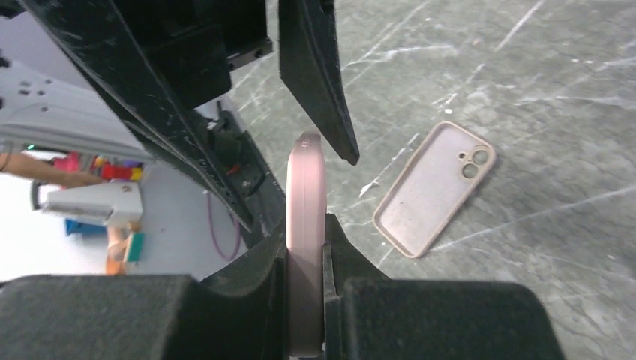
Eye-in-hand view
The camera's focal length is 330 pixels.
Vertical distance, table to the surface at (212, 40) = 0.29 m
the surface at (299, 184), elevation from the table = 0.29 m
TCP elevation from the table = 0.25 m
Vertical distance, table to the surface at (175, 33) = 0.31 m
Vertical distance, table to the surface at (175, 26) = 0.31 m
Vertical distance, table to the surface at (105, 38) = 0.34 m
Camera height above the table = 0.36 m
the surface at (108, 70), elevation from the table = 0.33 m
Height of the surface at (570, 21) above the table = 0.00 m
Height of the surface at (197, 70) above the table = 0.29 m
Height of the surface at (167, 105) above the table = 0.31 m
